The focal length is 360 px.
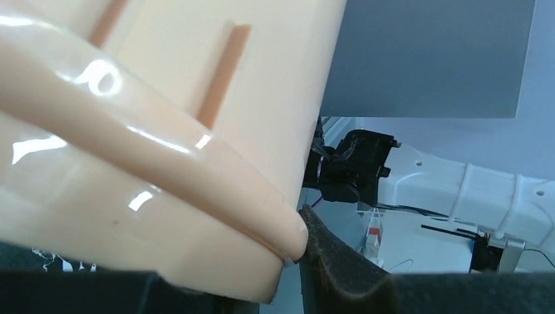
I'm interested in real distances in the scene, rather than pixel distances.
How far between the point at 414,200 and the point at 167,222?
0.380 meters

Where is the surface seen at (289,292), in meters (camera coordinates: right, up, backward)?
(0.020, -0.226, -0.593)

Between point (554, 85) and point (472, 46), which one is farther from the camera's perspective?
point (554, 85)

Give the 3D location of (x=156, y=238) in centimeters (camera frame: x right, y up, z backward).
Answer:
(-2.5, -1.7, -7.4)

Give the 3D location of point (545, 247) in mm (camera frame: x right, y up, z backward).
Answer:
(272, -91, -352)

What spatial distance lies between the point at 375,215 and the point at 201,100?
0.874 metres

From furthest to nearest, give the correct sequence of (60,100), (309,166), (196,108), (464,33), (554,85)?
(554,85) > (309,166) > (464,33) > (196,108) > (60,100)

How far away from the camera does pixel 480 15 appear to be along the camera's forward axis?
0.304m

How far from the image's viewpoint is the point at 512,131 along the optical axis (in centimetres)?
62.0

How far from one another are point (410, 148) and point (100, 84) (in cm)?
40.6

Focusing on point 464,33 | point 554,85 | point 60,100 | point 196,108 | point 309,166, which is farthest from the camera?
point 554,85

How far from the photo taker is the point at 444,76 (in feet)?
1.150

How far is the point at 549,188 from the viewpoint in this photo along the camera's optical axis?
1.169ft

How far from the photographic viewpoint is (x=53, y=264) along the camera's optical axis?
0.865 ft

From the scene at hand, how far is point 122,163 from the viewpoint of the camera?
0.221 feet

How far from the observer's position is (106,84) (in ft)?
0.205

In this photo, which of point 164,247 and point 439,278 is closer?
point 439,278

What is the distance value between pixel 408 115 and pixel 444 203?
10.6 cm

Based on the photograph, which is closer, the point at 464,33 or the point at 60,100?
the point at 60,100

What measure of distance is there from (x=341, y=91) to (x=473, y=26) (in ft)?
0.479

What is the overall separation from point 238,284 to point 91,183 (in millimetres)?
35

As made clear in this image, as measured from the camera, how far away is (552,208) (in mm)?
343

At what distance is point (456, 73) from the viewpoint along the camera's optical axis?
34.4cm
